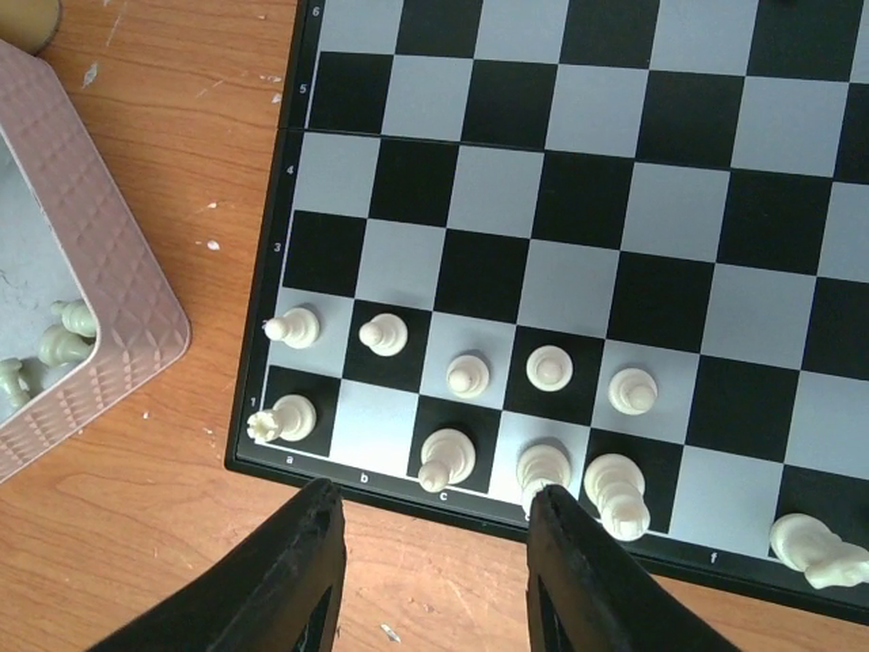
Query: Compute the distance between the fingertips and the board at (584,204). I need it in mm.
Result: 131
